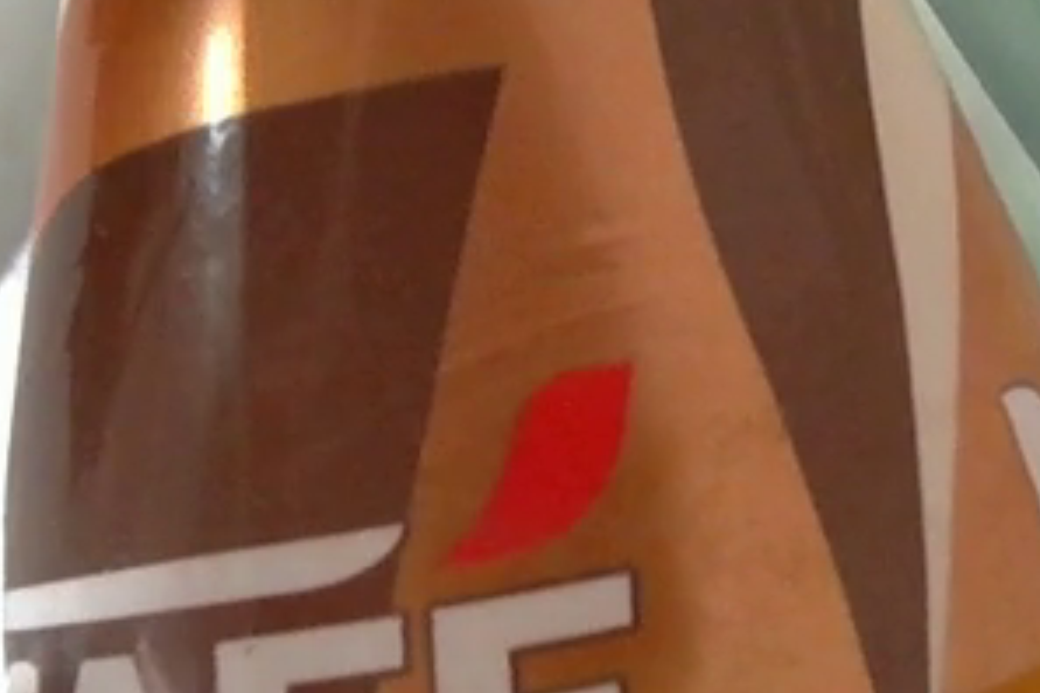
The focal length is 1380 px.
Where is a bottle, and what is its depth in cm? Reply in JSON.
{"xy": [572, 670], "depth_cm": 5.8}
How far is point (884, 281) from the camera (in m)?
0.064
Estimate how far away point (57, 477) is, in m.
0.064
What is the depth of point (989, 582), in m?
0.064
